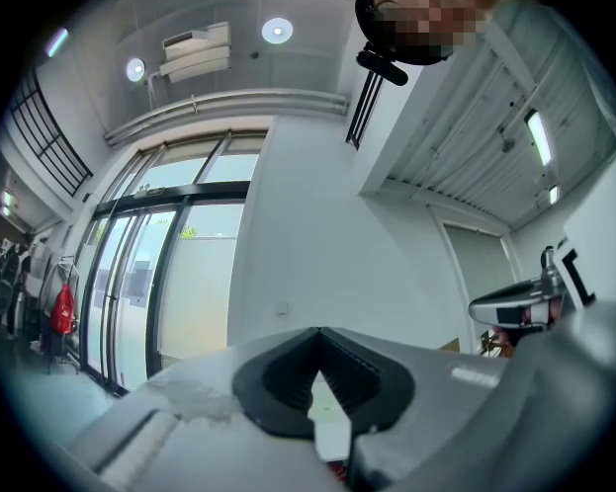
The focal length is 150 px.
**How far is the white wall at pixel (x=320, y=243) from point (x=446, y=199)? (in feet)**
6.8

**Camera distance of the white wall at pixel (x=320, y=243)? (in feet)**
4.0

**Does point (x=202, y=156) appear closer to the camera than point (x=201, y=280) in this picture?**
No

**Estimate, in the real 3D scene, the distance from point (x=336, y=211) to point (x=177, y=260). (in feet)**
5.8

**What's the length of the vector from point (x=419, y=215) to point (x=202, y=156)? (in feet)**
11.5

**Is it point (x=419, y=215) or point (x=177, y=260) that's closer to the camera?**
point (x=177, y=260)

**Guess how far point (x=336, y=211) is from the lens. (in feet)**
4.5

**How far from the camera would you say point (x=326, y=216) is? (in feet)**
4.4

